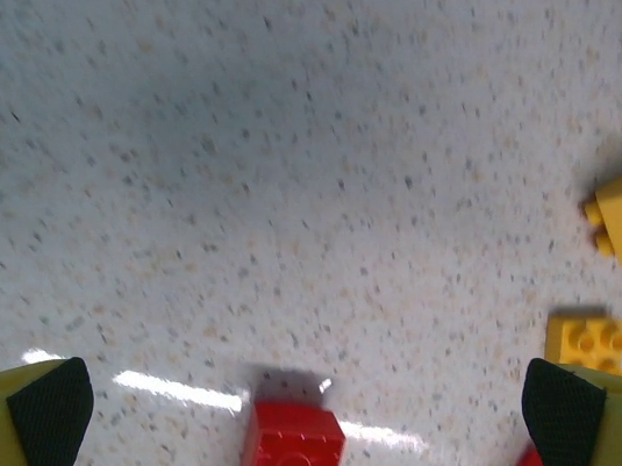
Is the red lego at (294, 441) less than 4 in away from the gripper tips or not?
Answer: yes
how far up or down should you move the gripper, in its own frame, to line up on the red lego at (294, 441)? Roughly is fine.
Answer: down: 3 in
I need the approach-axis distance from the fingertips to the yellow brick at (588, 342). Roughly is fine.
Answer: approximately 3 in
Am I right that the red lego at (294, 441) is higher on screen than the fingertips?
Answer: no
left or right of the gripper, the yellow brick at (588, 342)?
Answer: right
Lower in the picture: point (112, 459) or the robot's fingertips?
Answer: point (112, 459)
